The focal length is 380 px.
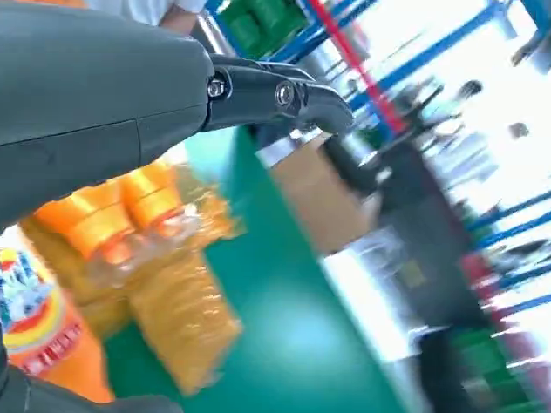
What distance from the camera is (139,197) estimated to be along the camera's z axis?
1.183 feet

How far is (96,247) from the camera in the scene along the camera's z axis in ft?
1.014

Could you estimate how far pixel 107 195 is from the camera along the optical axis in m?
0.322

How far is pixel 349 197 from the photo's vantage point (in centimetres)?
69.5

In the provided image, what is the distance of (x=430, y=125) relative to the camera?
10.355 feet
